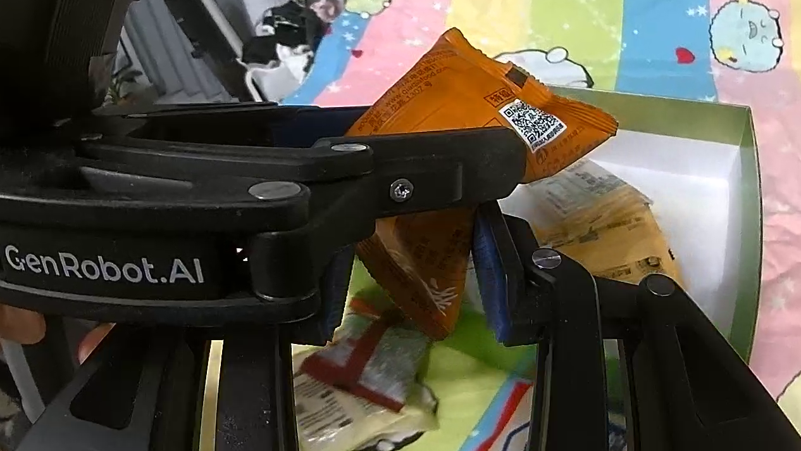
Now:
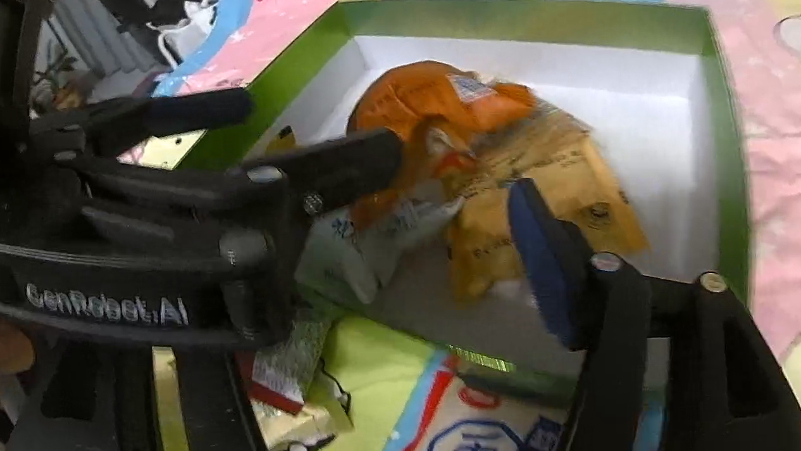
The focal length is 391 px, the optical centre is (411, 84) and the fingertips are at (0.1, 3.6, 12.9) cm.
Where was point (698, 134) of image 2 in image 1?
[732, 211]
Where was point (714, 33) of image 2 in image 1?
[750, 128]
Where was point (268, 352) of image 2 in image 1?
[377, 361]
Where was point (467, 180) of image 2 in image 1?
[556, 232]
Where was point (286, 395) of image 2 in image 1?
[390, 396]
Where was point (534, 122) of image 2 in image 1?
[609, 193]
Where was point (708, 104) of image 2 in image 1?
[741, 187]
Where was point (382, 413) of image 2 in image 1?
[465, 415]
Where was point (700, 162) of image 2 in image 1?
[731, 233]
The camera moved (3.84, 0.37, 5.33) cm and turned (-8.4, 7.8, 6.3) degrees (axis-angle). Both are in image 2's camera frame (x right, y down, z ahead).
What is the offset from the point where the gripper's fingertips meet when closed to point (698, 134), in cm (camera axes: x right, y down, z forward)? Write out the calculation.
Same point in image 1: (732, 211)
Lens distortion: too large to triangulate
Depth by eye ≈ 17.9 cm
Right of the camera ≈ 16.5 cm
Down from the camera ≈ 2.9 cm
Offset = (right, down, depth) - fingertips = (16.5, 2.9, 17.9) - (0.1, 3.6, 12.9) = (16.4, -0.7, 5.0) cm
If I closed now, would that point be between the fingertips? no
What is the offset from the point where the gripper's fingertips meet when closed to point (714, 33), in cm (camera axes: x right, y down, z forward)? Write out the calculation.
Same point in image 1: (750, 128)
Lens distortion: too large to triangulate
Depth by eye ≈ 15.7 cm
Right of the camera ≈ 15.7 cm
Down from the camera ≈ -2.7 cm
Offset = (right, down, depth) - fingertips = (15.7, -2.7, 15.7) - (0.1, 3.6, 12.9) = (15.6, -6.3, 2.8) cm
If I closed now, would that point be between the fingertips? no
